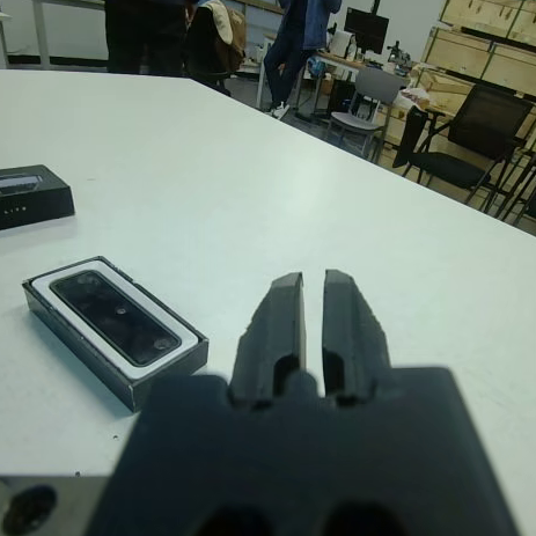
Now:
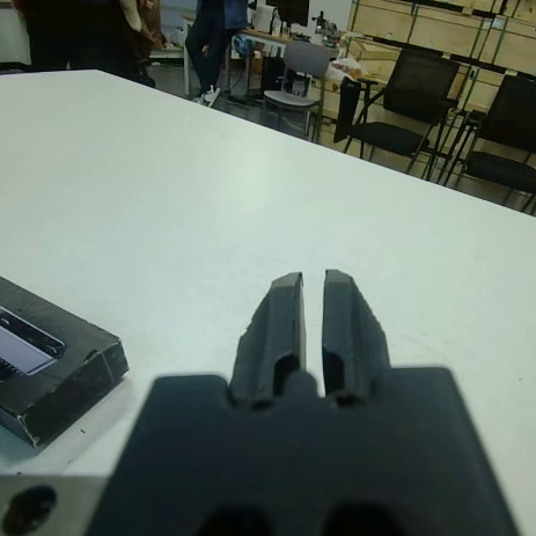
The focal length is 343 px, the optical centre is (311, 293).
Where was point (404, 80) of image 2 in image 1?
[472, 114]
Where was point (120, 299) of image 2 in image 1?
[207, 294]
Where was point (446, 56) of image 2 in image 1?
[519, 95]
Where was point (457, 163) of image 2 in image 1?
[518, 203]
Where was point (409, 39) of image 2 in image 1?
[482, 76]
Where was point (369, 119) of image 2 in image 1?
[432, 149]
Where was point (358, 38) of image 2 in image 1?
[430, 70]
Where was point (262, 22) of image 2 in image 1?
[337, 47]
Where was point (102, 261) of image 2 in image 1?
[192, 256]
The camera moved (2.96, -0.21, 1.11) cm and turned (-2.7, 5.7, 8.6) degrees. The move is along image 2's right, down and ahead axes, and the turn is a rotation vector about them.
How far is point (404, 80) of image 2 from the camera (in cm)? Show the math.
Same point in image 1: (472, 114)
Lens distortion: small
Without the rotation = (472, 114) rotated by (2.7, -5.7, -8.6) degrees = (407, 80)
Shift in x = 407 - 404 = 3 px, too small to triangulate
Estimated depth ≈ 238.5 cm
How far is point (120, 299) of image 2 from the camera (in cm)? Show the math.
Same point in image 1: (207, 294)
Lens distortion: small
Without the rotation = (207, 294) rotated by (2.7, -5.7, -8.6) degrees = (169, 296)
Shift in x = 169 - 120 = 49 px
Pixels from centre = 169 - 311 = -142 px
Depth = (focal length × move right - pixels from centre × move ahead) / shift = (343 × 2.96 - (-142) × 1.11) / 49 = (1015.28 - (-157.62)) / 49 = 1172.9 / 49 = 23.9 cm
